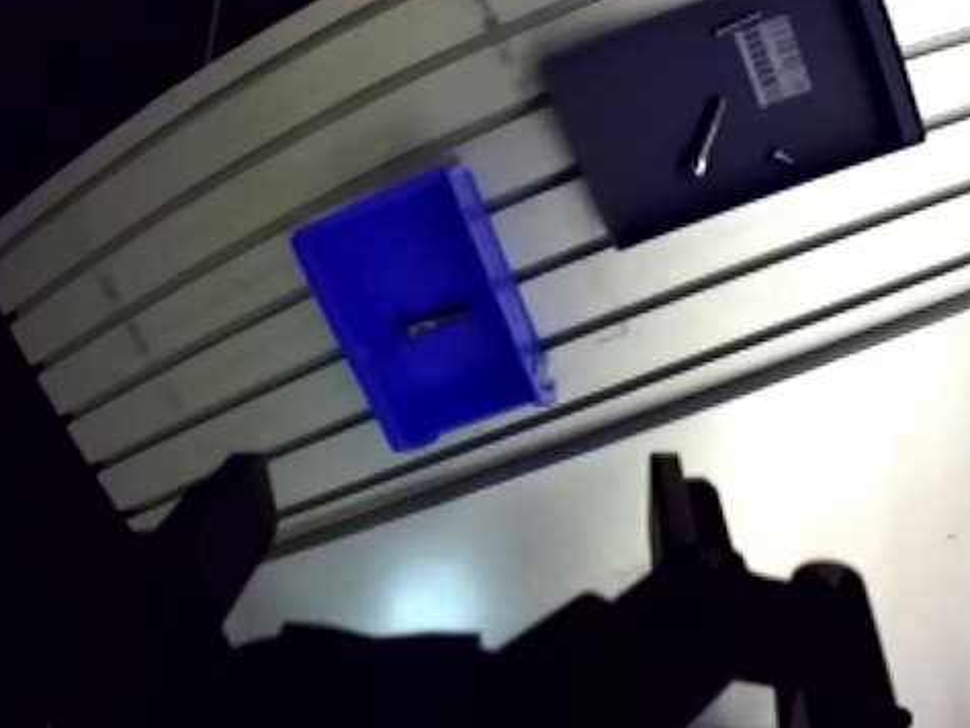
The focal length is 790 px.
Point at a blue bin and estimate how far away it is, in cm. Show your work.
Location: (400, 256)
Endpoints: (377, 198), (471, 422)
Apparent size = √((471 - 377)² + (422 - 198)²) = 243 px
Physical size ≈ 15.9 cm
Distance = focal length × physical size / apparent size = 790 × 15.9 / 243 = 51.7 cm
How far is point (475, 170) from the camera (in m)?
0.48
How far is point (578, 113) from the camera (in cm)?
45.4
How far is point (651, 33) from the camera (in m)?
0.44
